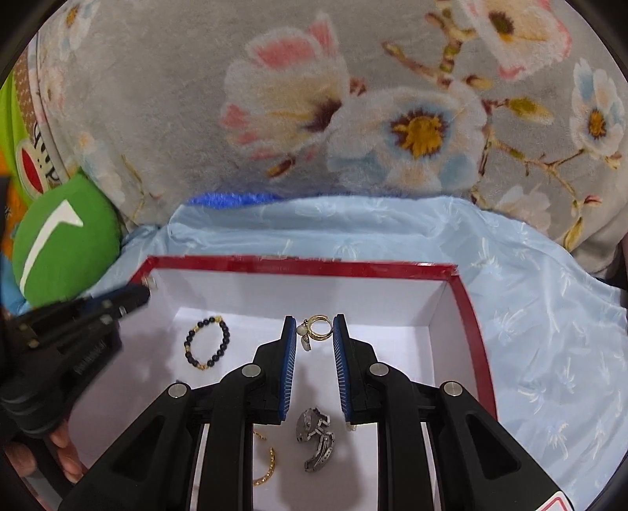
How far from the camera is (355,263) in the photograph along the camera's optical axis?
200 millimetres

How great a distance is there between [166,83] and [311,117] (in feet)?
0.711

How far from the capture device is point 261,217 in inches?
12.80

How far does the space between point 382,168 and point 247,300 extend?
0.238 metres

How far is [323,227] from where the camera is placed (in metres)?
0.322

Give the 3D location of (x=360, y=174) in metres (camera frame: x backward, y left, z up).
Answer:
(-0.319, -0.063, 0.125)

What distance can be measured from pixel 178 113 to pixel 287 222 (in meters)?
0.235

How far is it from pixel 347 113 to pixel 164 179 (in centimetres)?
32.4

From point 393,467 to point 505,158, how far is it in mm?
363

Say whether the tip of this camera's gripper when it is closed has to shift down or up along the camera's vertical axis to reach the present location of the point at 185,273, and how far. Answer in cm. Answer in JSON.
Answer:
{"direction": "up", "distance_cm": 2.7}

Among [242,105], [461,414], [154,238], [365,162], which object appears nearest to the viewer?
[461,414]

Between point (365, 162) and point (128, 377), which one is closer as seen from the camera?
point (128, 377)

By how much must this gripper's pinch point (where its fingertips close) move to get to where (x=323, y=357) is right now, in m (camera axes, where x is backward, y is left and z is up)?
(-0.102, -0.007, -0.056)

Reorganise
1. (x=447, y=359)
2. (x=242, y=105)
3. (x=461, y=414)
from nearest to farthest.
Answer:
(x=461, y=414)
(x=447, y=359)
(x=242, y=105)

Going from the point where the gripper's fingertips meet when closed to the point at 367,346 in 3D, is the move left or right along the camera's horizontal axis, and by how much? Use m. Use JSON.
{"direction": "right", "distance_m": 0.020}

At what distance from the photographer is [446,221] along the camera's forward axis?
29.5cm

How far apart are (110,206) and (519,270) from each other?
29.78 inches

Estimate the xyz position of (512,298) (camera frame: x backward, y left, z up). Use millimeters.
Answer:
(-215, -232, -40)

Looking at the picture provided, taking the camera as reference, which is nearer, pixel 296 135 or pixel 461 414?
pixel 461 414

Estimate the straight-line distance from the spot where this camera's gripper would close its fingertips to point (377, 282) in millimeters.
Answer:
96

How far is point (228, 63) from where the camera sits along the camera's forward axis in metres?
0.202

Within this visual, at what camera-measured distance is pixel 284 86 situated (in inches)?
8.98

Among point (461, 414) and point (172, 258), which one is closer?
point (461, 414)

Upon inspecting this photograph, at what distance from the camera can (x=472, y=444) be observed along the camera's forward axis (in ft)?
0.135

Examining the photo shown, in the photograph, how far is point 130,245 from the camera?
43.8 cm

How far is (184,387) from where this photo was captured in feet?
0.213

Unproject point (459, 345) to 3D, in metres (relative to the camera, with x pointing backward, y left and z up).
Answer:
(-0.158, -0.112, -0.063)
